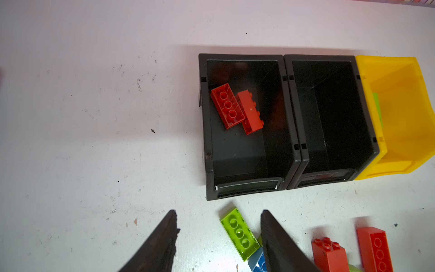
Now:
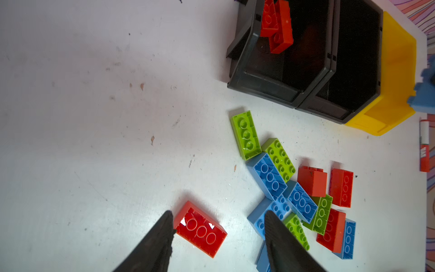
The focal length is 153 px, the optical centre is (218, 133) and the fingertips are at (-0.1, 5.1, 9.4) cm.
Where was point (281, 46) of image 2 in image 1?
[253, 131]
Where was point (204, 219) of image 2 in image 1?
out of view
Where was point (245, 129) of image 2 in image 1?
[236, 228]
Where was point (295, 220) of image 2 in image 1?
out of view
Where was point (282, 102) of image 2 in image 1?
[267, 191]
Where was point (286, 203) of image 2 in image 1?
out of view
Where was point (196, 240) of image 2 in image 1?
out of view
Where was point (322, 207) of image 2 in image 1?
out of view
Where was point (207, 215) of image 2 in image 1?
out of view
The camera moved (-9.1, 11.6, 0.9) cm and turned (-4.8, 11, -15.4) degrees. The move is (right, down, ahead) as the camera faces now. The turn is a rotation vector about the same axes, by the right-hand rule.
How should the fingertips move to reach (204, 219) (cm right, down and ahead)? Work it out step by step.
Same point in image 1: out of view, so can't triangulate
Estimated depth: about 19.2 cm
Right of the camera: about -1.7 cm
Down from the camera: about 10.1 cm
Offset = (right, down, depth) - fingertips = (-1.7, 10.1, 19.2) - (-0.1, 5.1, 9.4) = (-1.6, 5.0, 9.8) cm
Between the fingers? no
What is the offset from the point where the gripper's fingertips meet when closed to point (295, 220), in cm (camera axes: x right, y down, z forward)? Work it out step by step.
Same point in image 1: out of view, so can't triangulate
Estimated depth: about 25.7 cm
Right of the camera: about 12.9 cm
Down from the camera: about 13.6 cm
Offset = (right, down, depth) - fingertips = (12.9, 13.6, 25.7) - (-0.1, 5.1, 9.4) = (13.0, 8.5, 16.3) cm
Between the fingers? no
